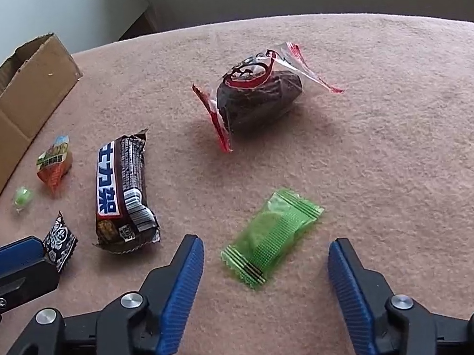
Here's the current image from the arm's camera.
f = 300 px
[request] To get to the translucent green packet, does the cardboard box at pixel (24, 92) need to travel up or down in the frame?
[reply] down
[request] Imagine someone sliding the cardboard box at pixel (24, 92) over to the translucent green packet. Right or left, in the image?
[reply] right
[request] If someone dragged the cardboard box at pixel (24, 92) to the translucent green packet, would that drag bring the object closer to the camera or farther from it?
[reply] closer
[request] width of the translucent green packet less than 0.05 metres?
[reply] yep
